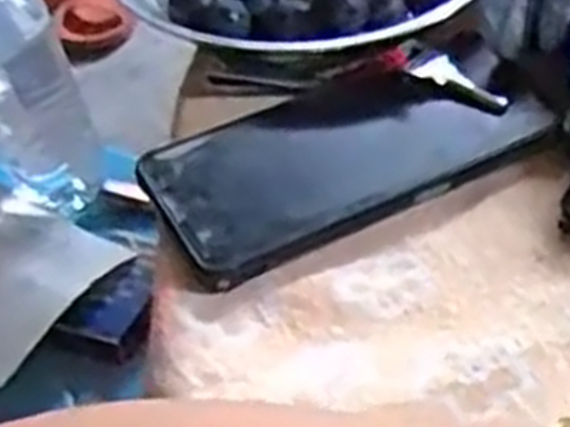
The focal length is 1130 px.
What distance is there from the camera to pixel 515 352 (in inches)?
15.48

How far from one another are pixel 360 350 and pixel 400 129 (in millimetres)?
113

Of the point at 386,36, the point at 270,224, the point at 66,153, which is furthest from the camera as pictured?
the point at 66,153

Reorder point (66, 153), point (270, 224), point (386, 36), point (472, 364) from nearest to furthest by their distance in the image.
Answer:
point (472, 364)
point (270, 224)
point (386, 36)
point (66, 153)

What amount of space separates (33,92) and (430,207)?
1.383ft

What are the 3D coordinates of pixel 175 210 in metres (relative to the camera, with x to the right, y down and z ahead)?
(-0.041, -0.001, 0.458)

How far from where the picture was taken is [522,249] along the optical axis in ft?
1.422

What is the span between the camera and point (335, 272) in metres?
0.434

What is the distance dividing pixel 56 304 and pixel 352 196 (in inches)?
14.35

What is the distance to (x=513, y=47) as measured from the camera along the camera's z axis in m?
0.486

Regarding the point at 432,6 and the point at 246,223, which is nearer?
the point at 246,223

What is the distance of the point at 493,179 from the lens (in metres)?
0.459

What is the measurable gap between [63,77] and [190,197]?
0.371m

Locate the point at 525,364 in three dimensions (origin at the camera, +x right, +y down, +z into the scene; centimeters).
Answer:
(8.4, 5.3, 39.0)

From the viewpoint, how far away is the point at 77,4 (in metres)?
2.030

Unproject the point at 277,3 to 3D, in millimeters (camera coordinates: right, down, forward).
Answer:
(-2, -94, 528)

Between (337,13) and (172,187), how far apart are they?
10.8 centimetres

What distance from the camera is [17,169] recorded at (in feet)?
2.849

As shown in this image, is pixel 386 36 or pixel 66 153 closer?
pixel 386 36

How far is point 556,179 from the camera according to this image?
45.1cm

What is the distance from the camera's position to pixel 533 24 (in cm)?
48.3

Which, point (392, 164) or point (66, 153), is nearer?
point (392, 164)

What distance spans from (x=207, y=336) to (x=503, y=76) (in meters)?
0.179
